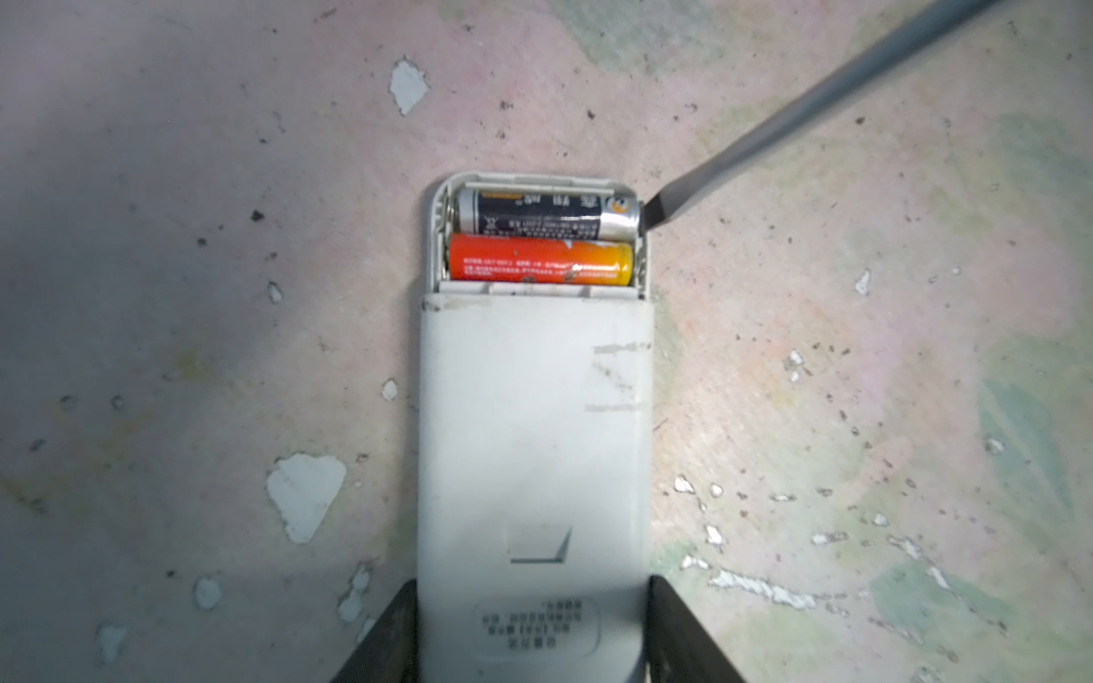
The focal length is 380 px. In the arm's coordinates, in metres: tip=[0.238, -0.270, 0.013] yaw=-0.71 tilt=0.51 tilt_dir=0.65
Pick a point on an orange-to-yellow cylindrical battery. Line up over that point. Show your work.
Orange-to-yellow cylindrical battery: at (538, 260)
Where the gripper would land: (528, 595)
Gap right in the picture: about 0.001 m
Gap up in the picture: about 0.075 m
Picture right, in the arm's axes = (cos(yaw), sin(yaw)) = (cos(-0.71), sin(-0.71)) = (0.758, -0.652)
Picture up, in the arm's axes = (-sin(yaw), cos(yaw)) = (0.652, 0.758)
Move = gap right * picture right + gap up * picture up = 0.001 * (0.758, -0.652) + 0.075 * (0.652, 0.758) = (0.050, 0.056) m
Goal = tip + move = (0.238, -0.270) + (0.050, 0.056) = (0.288, -0.214) m
Distance to move = sqrt(0.050^2 + 0.056^2) = 0.075 m
Lined up before moving (within 0.02 m)? 0.075 >= 0.02, so no
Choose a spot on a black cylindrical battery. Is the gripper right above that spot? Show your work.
Black cylindrical battery: at (544, 212)
Where the gripper would land: (528, 595)
Gap right in the picture: about 0.004 m
Gap up in the picture: about 0.088 m
Picture right, in the arm's axes = (cos(yaw), sin(yaw)) = (cos(-0.71), sin(-0.71)) = (0.758, -0.652)
Picture up, in the arm's axes = (-sin(yaw), cos(yaw)) = (0.652, 0.758)
Move = gap right * picture right + gap up * picture up = 0.004 * (0.758, -0.652) + 0.088 * (0.652, 0.758) = (0.060, 0.064) m
Goal = tip + move = (0.238, -0.270) + (0.060, 0.064) = (0.298, -0.206) m
Distance to move = sqrt(0.060^2 + 0.064^2) = 0.088 m
Lined up (within 0.02 m)? 0.088 >= 0.02, so no
